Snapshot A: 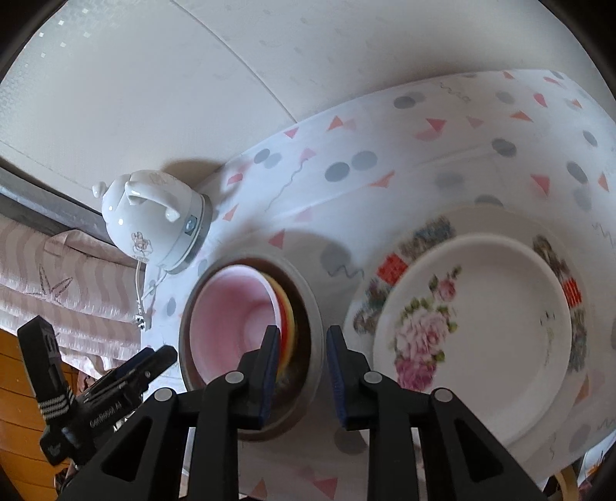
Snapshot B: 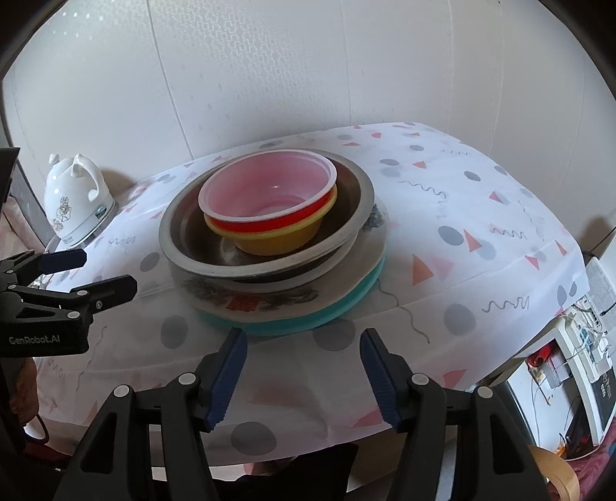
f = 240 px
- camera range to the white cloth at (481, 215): 20 cm.
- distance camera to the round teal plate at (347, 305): 14 cm.
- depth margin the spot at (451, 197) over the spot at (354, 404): 11 cm.
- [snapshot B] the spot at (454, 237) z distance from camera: 19 cm.
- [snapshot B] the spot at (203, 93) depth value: 29 cm.
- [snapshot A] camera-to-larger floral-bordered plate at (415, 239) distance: 16 cm.
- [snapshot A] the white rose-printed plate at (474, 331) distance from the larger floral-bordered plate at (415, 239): 8 cm.
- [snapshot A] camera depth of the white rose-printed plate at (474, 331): 12 cm.
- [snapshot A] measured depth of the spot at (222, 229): 31 cm.
